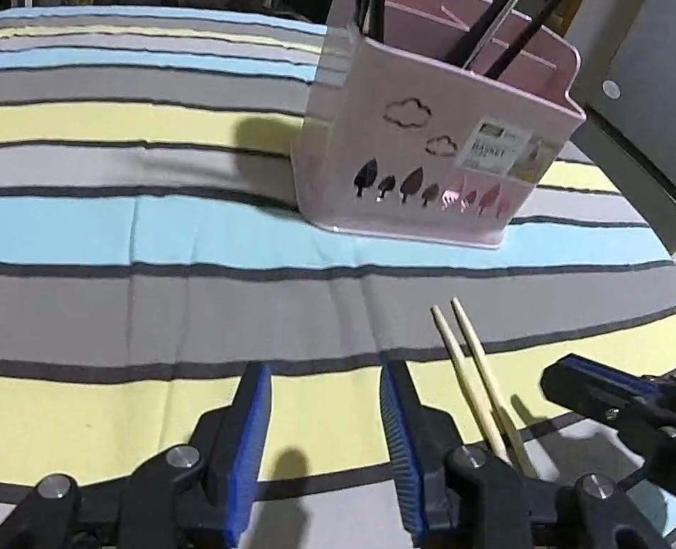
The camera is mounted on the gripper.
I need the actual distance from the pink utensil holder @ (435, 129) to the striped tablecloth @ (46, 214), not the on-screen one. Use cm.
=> 20.5 centimeters.
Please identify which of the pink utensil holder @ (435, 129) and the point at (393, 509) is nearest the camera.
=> The point at (393, 509).
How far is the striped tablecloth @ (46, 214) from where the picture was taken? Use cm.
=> 18.6 centimeters.
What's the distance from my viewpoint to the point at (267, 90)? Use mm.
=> 327 millimeters.
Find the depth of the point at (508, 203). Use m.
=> 0.260 meters.
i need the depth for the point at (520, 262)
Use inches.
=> 11.0 inches.
